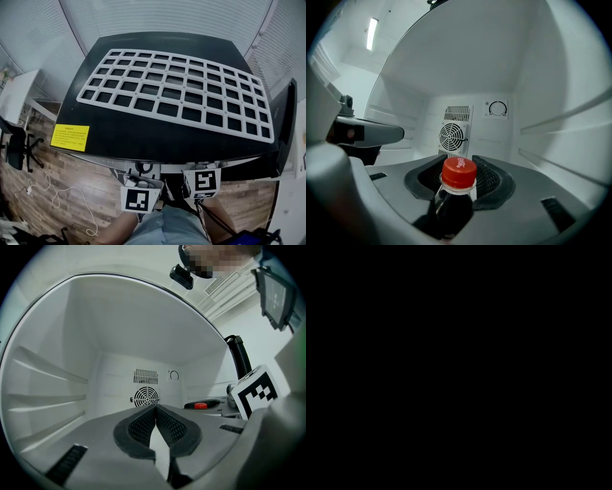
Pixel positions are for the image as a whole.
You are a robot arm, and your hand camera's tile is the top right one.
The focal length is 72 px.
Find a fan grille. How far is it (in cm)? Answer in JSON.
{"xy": [454, 136], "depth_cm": 21.8}
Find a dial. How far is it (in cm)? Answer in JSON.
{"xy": [498, 109], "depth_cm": 18.4}
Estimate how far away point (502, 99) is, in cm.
18.3
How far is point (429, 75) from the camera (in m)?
0.163
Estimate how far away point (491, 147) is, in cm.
17.1
